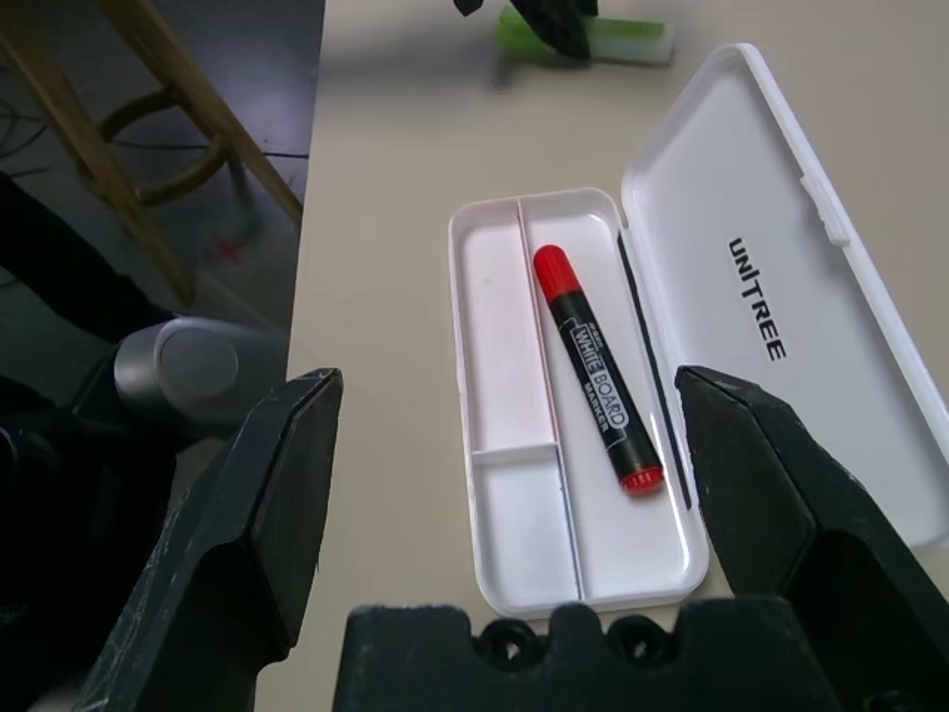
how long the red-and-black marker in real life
0.125 m
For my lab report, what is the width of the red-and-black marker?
0.016 m
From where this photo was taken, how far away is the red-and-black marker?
0.248 m
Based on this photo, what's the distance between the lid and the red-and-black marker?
0.072 m
